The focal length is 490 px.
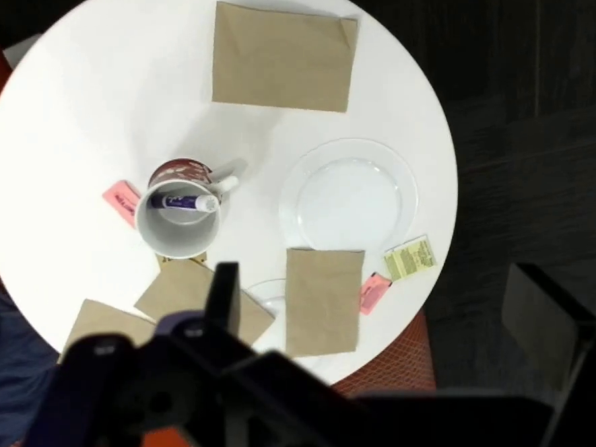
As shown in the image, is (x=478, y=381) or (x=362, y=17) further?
(x=478, y=381)

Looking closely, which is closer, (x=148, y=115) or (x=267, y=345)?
(x=148, y=115)

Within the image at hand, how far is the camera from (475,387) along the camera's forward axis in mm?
1937

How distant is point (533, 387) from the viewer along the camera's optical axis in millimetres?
1978

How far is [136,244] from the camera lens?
63.6 cm

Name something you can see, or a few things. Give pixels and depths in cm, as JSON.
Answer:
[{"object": "table", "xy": [67, 123], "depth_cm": 56.5}, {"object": "cup", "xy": [178, 233], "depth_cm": 59.2}]

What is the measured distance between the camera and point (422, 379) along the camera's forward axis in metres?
1.178

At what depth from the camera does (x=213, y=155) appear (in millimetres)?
610

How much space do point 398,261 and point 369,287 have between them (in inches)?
2.22

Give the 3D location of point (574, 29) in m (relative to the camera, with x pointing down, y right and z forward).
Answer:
(-0.564, 0.799, 1.469)

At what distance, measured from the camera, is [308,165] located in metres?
0.637

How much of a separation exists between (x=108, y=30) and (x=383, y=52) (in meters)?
0.319

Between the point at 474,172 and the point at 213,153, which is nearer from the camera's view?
the point at 213,153

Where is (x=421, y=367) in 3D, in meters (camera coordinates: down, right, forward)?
(0.340, 0.290, 1.171)

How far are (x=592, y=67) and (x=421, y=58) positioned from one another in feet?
1.765

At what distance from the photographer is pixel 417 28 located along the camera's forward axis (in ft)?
4.586

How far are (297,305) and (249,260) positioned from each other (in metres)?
0.104

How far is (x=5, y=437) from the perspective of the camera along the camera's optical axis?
1.079m
